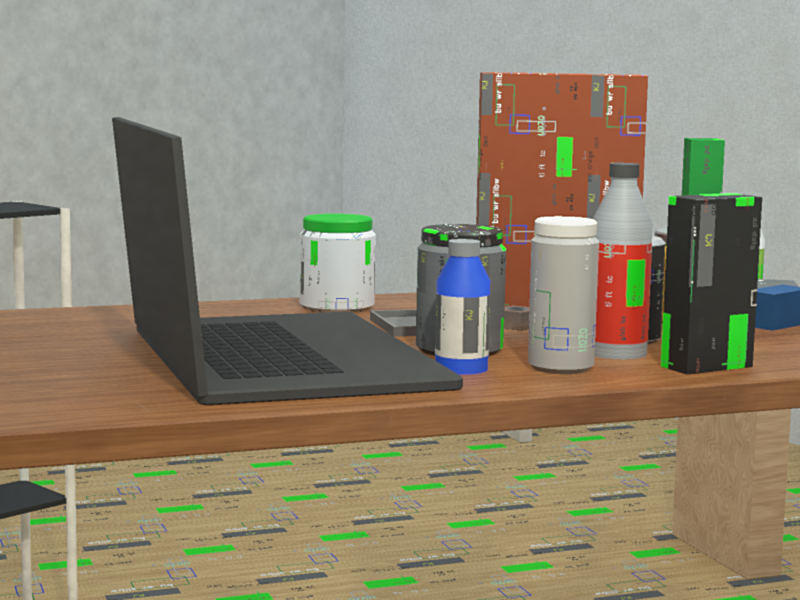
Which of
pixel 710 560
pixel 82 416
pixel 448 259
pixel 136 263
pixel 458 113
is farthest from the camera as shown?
pixel 458 113

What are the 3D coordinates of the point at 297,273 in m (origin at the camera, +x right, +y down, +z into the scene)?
(-0.415, -0.107, 6.006)

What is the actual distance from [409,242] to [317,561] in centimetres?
246.0

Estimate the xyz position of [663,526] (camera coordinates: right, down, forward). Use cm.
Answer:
(69.7, 59.9, 391.9)

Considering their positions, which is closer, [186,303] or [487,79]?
[186,303]

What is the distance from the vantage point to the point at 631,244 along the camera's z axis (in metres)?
1.47

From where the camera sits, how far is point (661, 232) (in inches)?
65.93

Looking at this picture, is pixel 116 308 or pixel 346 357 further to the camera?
pixel 116 308

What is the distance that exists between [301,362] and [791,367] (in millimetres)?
485

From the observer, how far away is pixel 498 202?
5.442ft

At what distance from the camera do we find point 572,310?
139.7 cm

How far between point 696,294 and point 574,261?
124mm

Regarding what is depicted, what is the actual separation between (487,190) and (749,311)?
348mm

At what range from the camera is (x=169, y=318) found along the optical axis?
1357mm

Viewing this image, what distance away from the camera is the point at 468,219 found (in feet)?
18.58

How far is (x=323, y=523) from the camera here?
3.90 m

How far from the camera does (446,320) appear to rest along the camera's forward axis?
55.21 inches
